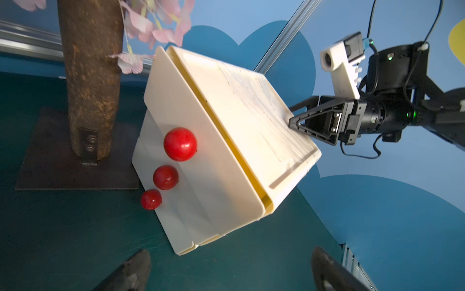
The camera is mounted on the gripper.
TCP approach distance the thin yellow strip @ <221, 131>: 9 cm.
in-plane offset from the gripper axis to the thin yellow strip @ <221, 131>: Left: 1 cm, up: 4 cm.
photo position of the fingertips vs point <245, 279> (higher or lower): Higher.
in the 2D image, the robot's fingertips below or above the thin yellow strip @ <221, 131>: Below.
